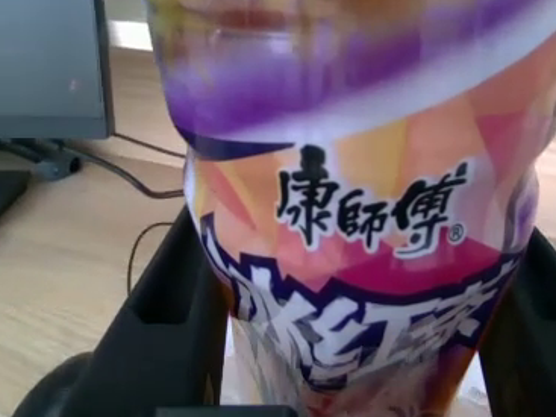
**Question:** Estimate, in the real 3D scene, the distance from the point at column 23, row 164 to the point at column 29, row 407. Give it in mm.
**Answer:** 344 millimetres or so.

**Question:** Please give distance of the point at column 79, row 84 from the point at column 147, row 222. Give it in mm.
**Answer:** Around 146 millimetres, point to point.

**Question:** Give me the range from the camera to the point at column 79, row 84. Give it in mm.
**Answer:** Around 356 millimetres.

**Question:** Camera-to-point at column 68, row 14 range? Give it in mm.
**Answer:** Estimated at 340 millimetres.

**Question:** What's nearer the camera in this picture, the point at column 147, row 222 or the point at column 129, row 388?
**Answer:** The point at column 129, row 388 is nearer.

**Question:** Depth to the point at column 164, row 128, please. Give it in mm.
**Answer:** 511 millimetres.

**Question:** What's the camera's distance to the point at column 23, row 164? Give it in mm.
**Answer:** About 542 millimetres from the camera.

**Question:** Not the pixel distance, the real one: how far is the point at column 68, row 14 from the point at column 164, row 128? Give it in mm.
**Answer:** The distance is about 180 millimetres.

